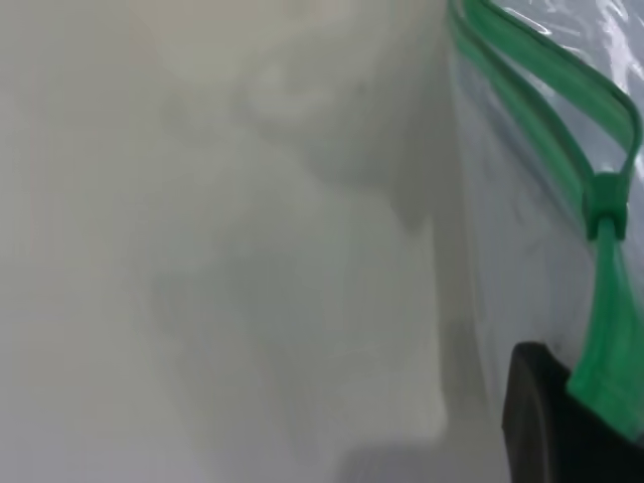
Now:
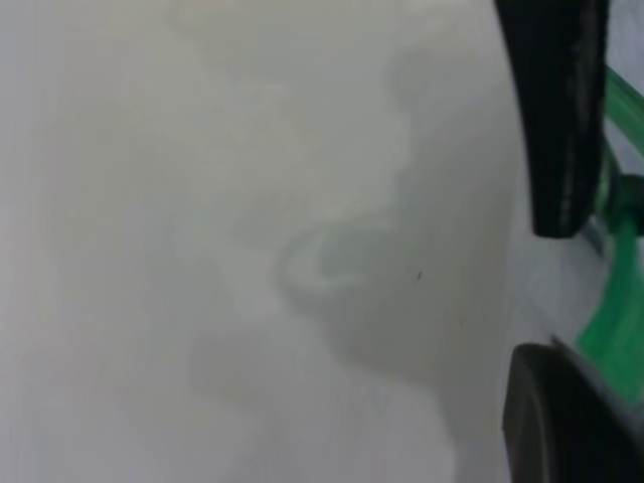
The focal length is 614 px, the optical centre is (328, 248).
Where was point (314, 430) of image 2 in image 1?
[257, 245]
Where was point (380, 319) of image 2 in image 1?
[323, 135]
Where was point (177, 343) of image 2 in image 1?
[109, 169]
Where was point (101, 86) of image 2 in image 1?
out of view
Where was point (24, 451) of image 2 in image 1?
out of view
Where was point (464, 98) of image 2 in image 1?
out of view
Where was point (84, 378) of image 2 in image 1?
[11, 209]
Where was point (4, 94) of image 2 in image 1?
out of view
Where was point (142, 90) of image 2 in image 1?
out of view
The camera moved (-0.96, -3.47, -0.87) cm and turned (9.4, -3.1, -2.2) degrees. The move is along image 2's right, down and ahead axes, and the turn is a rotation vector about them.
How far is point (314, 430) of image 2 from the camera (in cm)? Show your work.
Same point in image 1: (257, 245)
Lens distortion: small
Corrected for the turn = (257, 245) rotated by (-9.4, 3.1, 2.2) degrees = (288, 344)
Disparity in y = 344 - 430 = -86 px
Pixels from centre = 344 - 248 = 96 px
Depth = (focal length * move down - pixels from centre * move ahead) / disparity = (614 * (-3.47) - 96 * (-0.87)) / (-86) = (-2130.58 - (-83.52)) / (-86) = -2047.06 / (-86) = 23.8 cm
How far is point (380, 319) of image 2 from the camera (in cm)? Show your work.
Same point in image 1: (323, 135)
Lens distortion: small
Corrected for the turn = (323, 135) rotated by (-9.4, 3.1, 2.2) degrees = (358, 237)
Disparity in y = 237 - 319 = -82 px
Pixels from centre = 237 - 248 = -11 px
Depth = (focal length * move down - pixels from centre * move ahead) / disparity = (614 * (-3.47) - (-11) * (-0.87)) / (-82) = (-2130.58 - 9.57) / (-82) = -2140.15 / (-82) = 26.1 cm
